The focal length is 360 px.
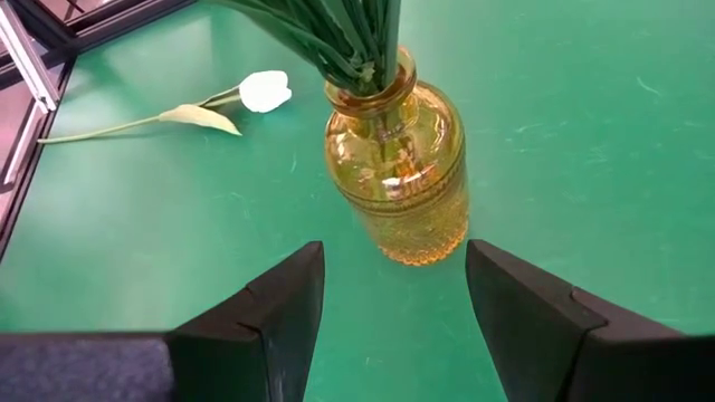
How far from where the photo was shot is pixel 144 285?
27.9 centimetres

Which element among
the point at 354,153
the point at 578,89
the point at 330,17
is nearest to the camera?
the point at 330,17

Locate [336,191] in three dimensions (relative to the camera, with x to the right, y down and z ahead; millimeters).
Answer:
(-16, -7, 264)

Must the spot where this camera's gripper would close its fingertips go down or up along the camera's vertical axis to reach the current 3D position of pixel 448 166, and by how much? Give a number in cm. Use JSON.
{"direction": "up", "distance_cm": 3.2}

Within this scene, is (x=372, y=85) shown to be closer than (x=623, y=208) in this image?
Yes

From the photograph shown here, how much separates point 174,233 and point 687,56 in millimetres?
382

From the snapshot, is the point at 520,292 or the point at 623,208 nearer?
the point at 520,292

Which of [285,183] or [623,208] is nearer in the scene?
[623,208]

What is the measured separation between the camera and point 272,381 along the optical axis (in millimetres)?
64

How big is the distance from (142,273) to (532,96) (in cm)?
31.9

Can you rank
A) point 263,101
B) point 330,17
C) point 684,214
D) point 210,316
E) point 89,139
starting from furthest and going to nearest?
point 89,139 > point 263,101 > point 684,214 > point 330,17 > point 210,316

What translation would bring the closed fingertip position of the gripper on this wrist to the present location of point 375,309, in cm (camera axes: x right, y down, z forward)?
(0.0, 4.6, 10.9)

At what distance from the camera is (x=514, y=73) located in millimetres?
265

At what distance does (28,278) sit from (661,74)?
51.9 centimetres

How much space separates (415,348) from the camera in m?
0.202

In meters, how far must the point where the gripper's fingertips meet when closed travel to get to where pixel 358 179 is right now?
0.053

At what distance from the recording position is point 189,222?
0.965 feet

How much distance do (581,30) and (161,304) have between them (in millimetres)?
367

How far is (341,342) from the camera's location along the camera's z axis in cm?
21.6

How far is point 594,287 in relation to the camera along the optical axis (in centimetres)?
19.0

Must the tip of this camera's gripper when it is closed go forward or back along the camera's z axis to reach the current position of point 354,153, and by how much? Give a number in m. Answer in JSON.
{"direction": "forward", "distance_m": 0.039}

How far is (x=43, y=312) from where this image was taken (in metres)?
0.300

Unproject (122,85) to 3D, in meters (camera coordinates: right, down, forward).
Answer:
(-0.279, -0.136, 0.427)

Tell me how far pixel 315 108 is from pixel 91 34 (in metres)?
0.402

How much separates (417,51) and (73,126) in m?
0.397

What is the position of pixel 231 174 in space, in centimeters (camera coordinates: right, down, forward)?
(-10.6, -2.2, 30.4)

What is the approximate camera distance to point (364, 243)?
24.0cm
